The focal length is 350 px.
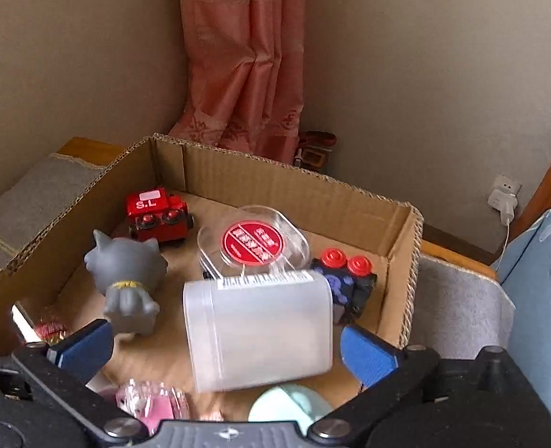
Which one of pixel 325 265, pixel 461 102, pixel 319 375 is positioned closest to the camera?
pixel 319 375

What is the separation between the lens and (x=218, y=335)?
7.15 inches

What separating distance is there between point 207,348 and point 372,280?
0.433ft

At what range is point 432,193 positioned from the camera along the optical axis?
3.236 ft

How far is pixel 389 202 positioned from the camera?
0.28m

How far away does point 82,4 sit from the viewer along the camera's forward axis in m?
0.39

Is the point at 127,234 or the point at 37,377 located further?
the point at 127,234

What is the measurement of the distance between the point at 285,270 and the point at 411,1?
78.0 cm

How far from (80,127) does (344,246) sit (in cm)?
44.6

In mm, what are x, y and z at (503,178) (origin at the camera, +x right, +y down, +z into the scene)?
(655, -135, 856)

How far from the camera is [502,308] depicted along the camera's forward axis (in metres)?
0.30

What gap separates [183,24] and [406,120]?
0.61 m

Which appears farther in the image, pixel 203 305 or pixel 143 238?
pixel 143 238

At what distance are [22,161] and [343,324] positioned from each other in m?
0.46

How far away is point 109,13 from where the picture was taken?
17.65 inches

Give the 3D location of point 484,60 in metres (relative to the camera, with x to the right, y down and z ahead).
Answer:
(0.522, -0.397, 0.688)

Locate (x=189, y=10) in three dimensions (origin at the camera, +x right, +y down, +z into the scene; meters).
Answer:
(-0.143, -0.395, 0.553)

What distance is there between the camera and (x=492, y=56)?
672 millimetres

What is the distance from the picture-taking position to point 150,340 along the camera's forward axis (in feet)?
0.74

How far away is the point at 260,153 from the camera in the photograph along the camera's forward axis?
0.78 metres

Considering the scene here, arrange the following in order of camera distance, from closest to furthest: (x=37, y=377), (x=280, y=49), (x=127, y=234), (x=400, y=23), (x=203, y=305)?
(x=37, y=377) < (x=203, y=305) < (x=127, y=234) < (x=280, y=49) < (x=400, y=23)

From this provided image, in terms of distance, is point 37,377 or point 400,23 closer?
point 37,377

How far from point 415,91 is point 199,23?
55.7cm
